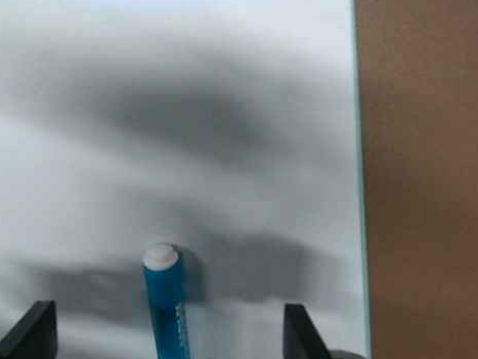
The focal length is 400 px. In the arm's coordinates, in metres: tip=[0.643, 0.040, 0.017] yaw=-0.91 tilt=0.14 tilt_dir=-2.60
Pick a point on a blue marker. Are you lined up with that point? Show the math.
Blue marker: at (169, 333)
Going straight down, the gripper lands at: (174, 306)
Gap right in the picture ≈ -0.003 m
Gap up in the picture ≈ -0.013 m
Picture right, in the arm's axes = (cos(yaw), sin(yaw)) = (cos(-0.91), sin(-0.91)) = (0.614, -0.790)
Picture up, in the arm's axes = (-sin(yaw), cos(yaw)) = (0.790, 0.614)
Move = gap right × picture right + gap up × picture up = -0.003 × (0.614, -0.790) + (-0.013) × (0.790, 0.614) = (-0.012, -0.006) m
New position = tip + move = (0.643, 0.040) + (-0.012, -0.006) = (0.631, 0.034) m
Distance to move = √((-0.012)² + (-0.006)²) = 0.013 m
Lined up (within 0.02 m)? 0.013 < 0.02, so yes
